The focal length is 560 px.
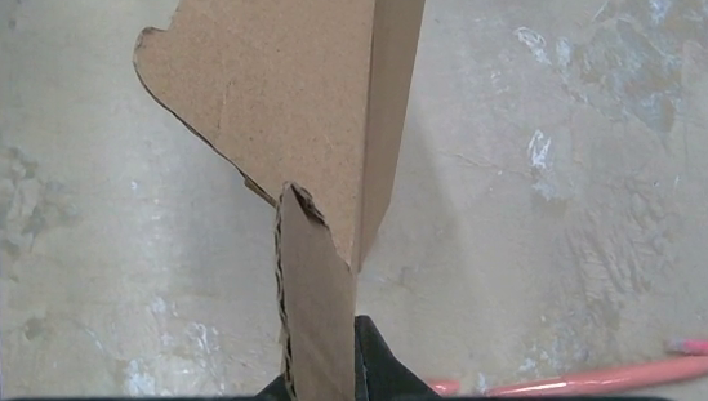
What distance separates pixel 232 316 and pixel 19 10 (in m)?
0.279

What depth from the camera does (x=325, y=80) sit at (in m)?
0.118

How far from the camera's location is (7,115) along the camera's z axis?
0.387 m

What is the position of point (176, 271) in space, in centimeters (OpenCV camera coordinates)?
(-11.1, 4.4, 34.8)

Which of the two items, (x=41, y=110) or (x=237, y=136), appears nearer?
(x=237, y=136)

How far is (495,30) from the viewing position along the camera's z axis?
377mm

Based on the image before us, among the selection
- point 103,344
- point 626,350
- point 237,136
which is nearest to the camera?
point 237,136

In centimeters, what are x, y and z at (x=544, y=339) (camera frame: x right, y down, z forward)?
(11.0, 8.1, 32.1)

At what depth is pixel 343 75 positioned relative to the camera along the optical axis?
0.122m

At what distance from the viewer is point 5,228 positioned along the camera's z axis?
36.4 centimetres

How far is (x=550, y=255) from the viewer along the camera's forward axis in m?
0.334

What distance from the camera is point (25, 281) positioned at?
353 mm

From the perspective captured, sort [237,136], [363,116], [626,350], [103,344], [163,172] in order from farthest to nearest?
1. [163,172]
2. [103,344]
3. [626,350]
4. [363,116]
5. [237,136]

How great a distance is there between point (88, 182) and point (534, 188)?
0.288 meters

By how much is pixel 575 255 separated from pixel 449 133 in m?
0.108

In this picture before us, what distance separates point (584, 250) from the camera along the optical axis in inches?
13.11

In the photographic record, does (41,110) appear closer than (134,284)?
No

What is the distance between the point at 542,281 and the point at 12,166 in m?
0.352

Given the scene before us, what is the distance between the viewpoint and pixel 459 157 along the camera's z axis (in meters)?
0.354

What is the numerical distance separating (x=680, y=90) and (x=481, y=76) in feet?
0.413

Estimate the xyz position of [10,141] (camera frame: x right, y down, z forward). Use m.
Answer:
(-0.234, -0.040, 0.381)

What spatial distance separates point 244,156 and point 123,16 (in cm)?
35.8
